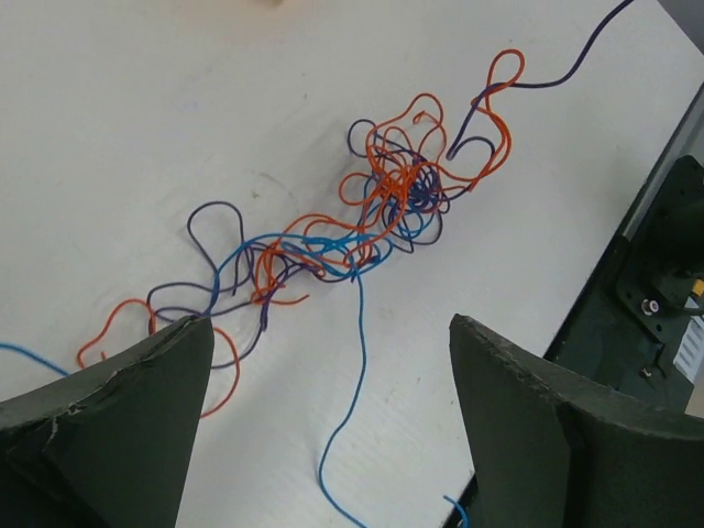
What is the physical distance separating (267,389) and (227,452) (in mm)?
41

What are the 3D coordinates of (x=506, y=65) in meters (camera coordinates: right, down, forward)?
(0.135, -0.175, 0.427)

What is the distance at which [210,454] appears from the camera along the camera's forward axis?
10.45 inches

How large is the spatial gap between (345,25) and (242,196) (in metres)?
0.166

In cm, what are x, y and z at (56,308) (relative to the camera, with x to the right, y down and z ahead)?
(-16.0, 2.4, 25.1)

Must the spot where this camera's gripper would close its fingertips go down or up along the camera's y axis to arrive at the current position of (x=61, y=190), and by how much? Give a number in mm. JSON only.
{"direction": "up", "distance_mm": 61}

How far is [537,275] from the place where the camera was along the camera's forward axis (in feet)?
1.266

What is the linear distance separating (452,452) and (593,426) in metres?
0.276

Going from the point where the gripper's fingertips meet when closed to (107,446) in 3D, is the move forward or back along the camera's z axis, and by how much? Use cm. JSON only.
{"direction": "back", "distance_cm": 6.7}

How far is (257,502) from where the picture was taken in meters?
0.270

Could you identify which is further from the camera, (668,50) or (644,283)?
(668,50)

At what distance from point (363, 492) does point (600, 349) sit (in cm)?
22.8

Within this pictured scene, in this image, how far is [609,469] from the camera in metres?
0.064

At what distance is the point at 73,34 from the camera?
28.6cm

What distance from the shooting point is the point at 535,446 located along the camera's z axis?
88 mm

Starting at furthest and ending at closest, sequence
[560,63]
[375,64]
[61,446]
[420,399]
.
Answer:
[560,63], [375,64], [420,399], [61,446]

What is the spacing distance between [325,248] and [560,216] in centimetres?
21.7

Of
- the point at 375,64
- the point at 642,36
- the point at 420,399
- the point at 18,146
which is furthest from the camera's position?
the point at 642,36

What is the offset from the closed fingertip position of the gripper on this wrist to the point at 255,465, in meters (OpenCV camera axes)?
(-0.048, 0.097, 0.125)

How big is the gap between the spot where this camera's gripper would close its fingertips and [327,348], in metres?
0.160

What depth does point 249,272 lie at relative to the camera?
0.969 ft

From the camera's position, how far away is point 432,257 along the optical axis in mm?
351

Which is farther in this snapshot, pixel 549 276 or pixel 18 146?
pixel 549 276

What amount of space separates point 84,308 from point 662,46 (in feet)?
2.004

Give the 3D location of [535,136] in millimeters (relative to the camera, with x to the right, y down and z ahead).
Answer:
(157, -110, 420)

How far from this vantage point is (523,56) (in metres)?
0.438

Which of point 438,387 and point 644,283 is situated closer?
point 438,387
